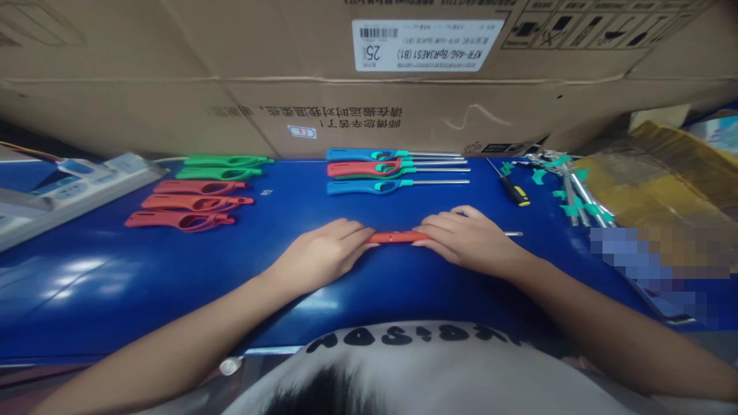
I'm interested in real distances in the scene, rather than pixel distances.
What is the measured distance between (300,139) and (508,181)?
39.6cm

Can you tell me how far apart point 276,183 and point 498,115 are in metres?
0.401

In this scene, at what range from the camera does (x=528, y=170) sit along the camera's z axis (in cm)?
37.8

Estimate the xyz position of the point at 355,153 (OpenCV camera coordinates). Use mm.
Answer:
(-37, -134, 345)

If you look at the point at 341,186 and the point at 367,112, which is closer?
the point at 367,112

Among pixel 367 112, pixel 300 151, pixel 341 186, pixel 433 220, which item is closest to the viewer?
pixel 433 220

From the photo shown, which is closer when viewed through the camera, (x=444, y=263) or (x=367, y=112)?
(x=444, y=263)

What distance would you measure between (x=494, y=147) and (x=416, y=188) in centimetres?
19.5

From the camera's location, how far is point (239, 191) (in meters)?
0.330

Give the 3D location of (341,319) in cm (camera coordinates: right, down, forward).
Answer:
(-4.3, 19.3, 24.1)

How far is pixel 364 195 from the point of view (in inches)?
13.30

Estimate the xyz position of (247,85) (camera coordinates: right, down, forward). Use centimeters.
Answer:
(-16.2, -20.5, 23.5)

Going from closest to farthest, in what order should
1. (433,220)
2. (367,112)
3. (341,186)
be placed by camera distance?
(433,220) < (367,112) < (341,186)

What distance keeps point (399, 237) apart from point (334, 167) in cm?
19.8

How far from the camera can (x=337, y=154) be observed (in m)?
0.345

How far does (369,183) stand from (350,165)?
0.055 m

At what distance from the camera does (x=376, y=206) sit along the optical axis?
0.334m

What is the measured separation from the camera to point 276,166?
1.223 ft

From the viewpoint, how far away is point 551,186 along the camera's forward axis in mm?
369

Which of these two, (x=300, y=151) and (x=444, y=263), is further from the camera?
(x=300, y=151)

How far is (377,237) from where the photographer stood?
24.8cm

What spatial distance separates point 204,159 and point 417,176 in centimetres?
41.1

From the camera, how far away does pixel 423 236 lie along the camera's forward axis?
0.252m
